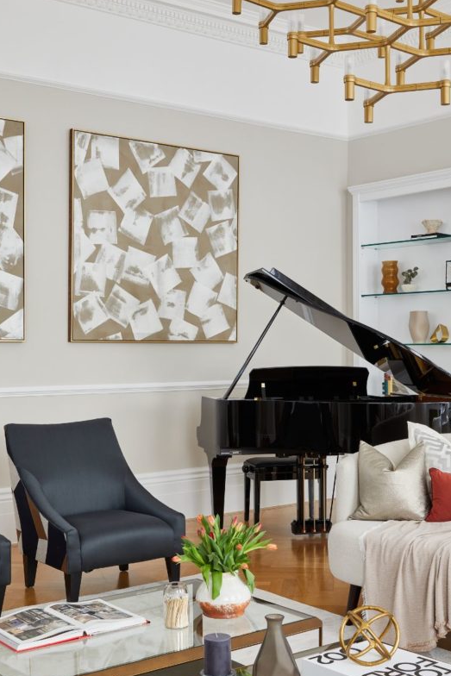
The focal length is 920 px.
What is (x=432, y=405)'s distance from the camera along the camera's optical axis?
5.19 meters

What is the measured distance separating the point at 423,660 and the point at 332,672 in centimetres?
28

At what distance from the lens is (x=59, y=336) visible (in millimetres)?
6133

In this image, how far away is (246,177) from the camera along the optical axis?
7.05 metres

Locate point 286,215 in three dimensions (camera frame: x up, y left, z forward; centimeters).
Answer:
(97, -49, 730)

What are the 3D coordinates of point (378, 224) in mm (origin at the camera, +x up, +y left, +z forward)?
(943, -1277, 7633)

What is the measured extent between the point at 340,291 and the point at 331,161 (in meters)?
1.08

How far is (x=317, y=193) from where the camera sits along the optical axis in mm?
7507

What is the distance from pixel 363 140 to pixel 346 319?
273cm

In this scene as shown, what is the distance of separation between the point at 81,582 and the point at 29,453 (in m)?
0.76

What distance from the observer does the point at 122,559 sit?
4.48m

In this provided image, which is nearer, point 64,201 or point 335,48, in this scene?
point 335,48

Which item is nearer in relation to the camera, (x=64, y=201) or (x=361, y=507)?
(x=361, y=507)

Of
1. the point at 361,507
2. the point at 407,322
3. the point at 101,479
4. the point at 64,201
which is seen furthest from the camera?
the point at 407,322

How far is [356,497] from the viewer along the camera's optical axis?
4.35 meters

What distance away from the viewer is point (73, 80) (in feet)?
20.2

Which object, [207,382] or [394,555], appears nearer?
[394,555]

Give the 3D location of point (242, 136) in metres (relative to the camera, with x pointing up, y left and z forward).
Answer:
(1.54, -0.13, 7.03)

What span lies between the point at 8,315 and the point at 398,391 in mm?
3040

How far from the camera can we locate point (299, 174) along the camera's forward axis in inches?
291

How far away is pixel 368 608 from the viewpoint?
2515mm

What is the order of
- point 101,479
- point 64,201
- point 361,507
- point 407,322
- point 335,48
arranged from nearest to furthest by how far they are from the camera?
point 335,48, point 361,507, point 101,479, point 64,201, point 407,322

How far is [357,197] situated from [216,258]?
1.46 m
